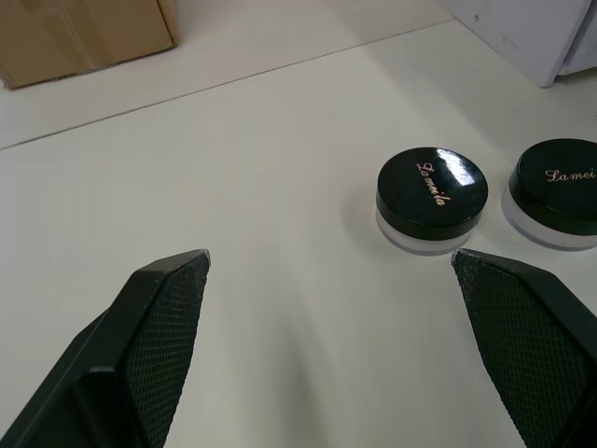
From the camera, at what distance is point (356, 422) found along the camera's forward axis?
0.482 ft

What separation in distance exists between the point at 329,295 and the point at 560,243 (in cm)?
11.4

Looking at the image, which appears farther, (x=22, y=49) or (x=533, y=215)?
(x=22, y=49)

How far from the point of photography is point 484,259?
8.8cm

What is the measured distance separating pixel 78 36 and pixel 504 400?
0.382 metres

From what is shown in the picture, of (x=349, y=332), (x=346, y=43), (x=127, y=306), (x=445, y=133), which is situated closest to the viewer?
(x=127, y=306)

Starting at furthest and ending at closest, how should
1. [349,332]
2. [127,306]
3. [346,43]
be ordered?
1. [346,43]
2. [349,332]
3. [127,306]

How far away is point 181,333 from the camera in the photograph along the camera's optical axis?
79 millimetres

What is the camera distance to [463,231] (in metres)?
0.172

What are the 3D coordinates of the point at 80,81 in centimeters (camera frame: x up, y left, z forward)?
(13.4, 20.1, 33.7)

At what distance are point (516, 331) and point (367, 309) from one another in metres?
0.105

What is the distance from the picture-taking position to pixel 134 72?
33.5 cm

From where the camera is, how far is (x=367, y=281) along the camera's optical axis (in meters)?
0.185

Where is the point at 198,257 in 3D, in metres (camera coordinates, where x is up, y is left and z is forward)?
(-0.008, 0.025, 0.095)

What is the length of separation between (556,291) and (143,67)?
366 mm

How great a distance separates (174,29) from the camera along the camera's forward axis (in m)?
0.330

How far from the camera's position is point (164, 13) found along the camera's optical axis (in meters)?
0.316

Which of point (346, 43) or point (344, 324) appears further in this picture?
point (346, 43)

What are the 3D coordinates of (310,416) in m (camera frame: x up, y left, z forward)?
(-0.079, -0.006, 0.152)

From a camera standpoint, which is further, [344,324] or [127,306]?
[344,324]

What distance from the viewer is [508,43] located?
26.1 centimetres

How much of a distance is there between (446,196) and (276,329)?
0.336 feet

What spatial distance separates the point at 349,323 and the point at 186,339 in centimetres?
10.6
